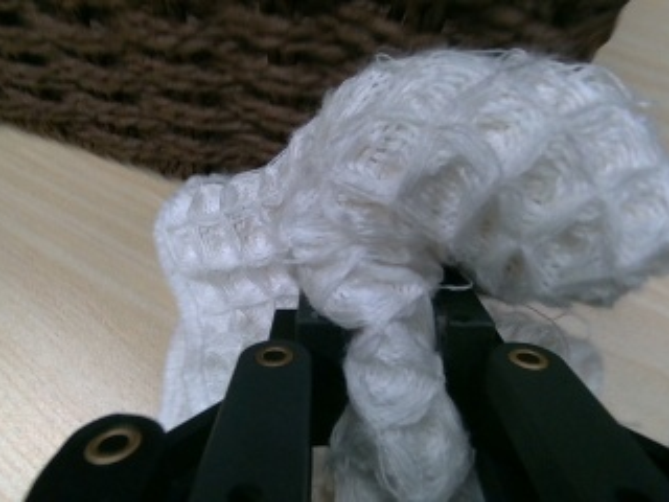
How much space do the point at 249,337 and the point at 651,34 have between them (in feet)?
0.643

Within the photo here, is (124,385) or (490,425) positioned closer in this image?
(490,425)

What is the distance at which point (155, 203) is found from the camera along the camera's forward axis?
0.142 m

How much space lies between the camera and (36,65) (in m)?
0.117

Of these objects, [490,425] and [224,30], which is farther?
[224,30]

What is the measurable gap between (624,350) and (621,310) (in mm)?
12

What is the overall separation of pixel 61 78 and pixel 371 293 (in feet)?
0.342

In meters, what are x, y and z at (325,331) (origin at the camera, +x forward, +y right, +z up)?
(0.076, -0.002, -0.013)

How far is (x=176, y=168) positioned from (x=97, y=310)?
48 millimetres

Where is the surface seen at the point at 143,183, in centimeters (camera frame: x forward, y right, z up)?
(14.5, -6.2, 2.2)

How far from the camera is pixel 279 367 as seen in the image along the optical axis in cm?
6.8

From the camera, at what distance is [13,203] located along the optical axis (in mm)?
140

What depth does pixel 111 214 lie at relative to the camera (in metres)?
0.139

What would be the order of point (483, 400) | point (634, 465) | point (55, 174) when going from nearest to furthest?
1. point (634, 465)
2. point (483, 400)
3. point (55, 174)

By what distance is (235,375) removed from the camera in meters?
0.066

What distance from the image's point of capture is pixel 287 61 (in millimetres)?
92

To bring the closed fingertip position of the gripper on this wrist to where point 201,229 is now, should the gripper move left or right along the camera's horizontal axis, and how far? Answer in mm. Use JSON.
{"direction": "left", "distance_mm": 39}

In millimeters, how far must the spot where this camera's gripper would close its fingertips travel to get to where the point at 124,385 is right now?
68

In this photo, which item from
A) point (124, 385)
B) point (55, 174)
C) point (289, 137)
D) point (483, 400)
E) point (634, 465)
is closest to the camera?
point (634, 465)

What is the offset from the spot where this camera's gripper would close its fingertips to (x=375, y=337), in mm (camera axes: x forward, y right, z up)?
(-37, -1, -6)

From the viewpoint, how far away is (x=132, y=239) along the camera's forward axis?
0.446 feet

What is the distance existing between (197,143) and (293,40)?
0.045 meters

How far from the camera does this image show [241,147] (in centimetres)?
10.4

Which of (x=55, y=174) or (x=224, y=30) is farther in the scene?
(x=55, y=174)

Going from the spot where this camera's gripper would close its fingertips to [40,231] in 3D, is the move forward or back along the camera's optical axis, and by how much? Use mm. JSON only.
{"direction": "forward", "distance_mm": 24}

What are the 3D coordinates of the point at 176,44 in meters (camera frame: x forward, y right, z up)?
(0.097, -0.034, 0.044)

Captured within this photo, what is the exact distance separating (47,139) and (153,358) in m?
0.089
